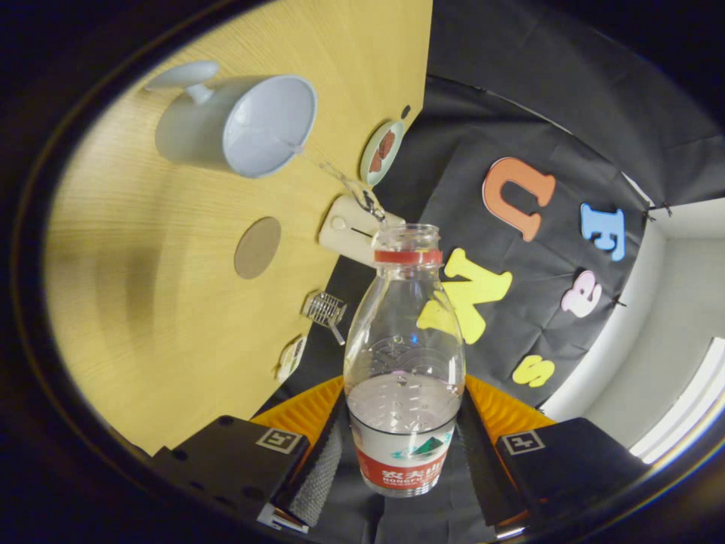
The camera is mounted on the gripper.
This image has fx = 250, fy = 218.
Operator: Estimate how far from the lens pixel (288, 140) is.
a) 9.4 centimeters
b) 5.9 centimeters
c) 3.7 centimeters
d) 14.9 centimeters
Robot: d)
Operator: Estimate how far from the lens pixel (590, 236) is.
a) 129.3 centimeters
b) 76.0 centimeters
Robot: b)
Operator: Estimate how far from the lens pixel (371, 248) is.
a) 70.7 centimeters
b) 145.5 centimeters
c) 49.3 centimeters
d) 101.4 centimeters
Robot: c)
Operator: Estimate how far from the lens pixel (495, 224) is.
a) 32.6 centimeters
b) 51.2 centimeters
c) 80.3 centimeters
Robot: c)
Operator: Estimate how far from the lens pixel (488, 147) is.
a) 73.6 centimeters
b) 39.0 centimeters
Robot: a)
